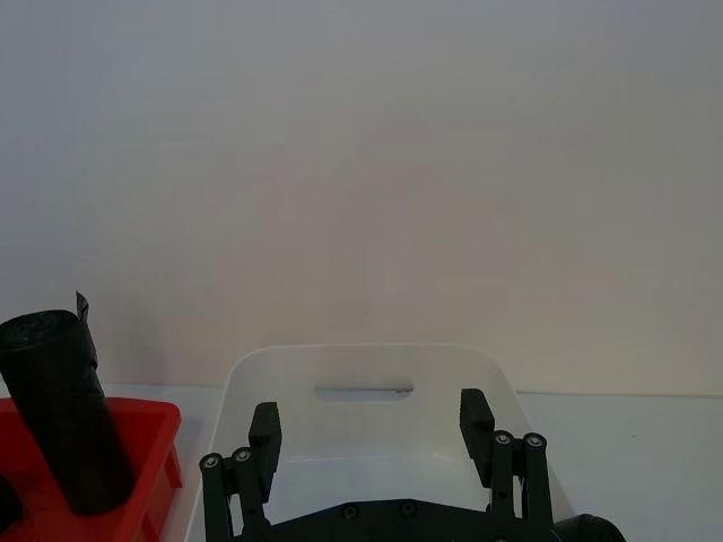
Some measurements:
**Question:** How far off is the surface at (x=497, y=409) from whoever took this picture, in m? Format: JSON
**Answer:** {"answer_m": 0.324}

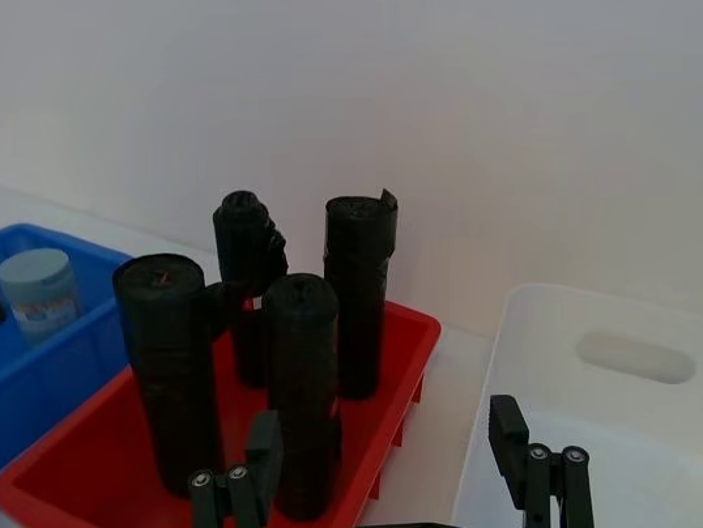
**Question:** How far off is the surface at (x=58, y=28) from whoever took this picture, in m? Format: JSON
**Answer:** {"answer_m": 0.531}

